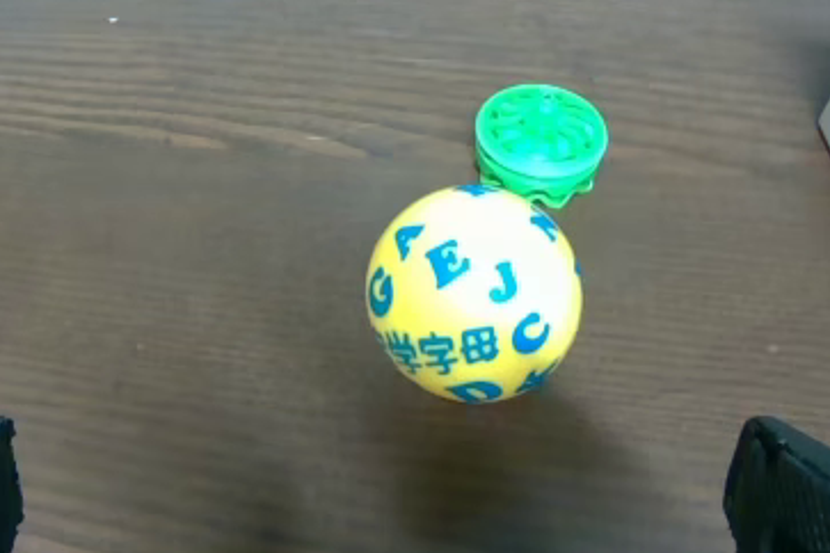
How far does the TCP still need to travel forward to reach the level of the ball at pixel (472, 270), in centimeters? 10.0 cm
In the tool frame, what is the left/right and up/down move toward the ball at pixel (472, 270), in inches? 1.2 in right; 1.3 in down
